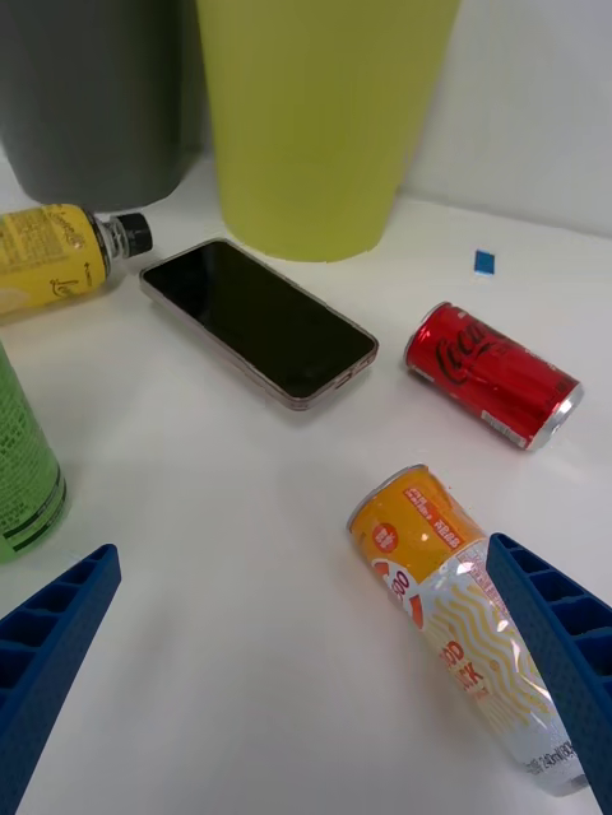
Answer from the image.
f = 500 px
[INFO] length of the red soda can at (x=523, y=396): 10.4 cm
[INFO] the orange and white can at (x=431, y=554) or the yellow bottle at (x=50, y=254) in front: The orange and white can
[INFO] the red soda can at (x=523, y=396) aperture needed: 5.1 cm
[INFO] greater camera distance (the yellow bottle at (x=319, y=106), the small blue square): The small blue square
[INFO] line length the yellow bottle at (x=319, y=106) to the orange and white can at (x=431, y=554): 30.4 cm
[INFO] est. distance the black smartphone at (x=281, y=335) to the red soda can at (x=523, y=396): 15.2 cm
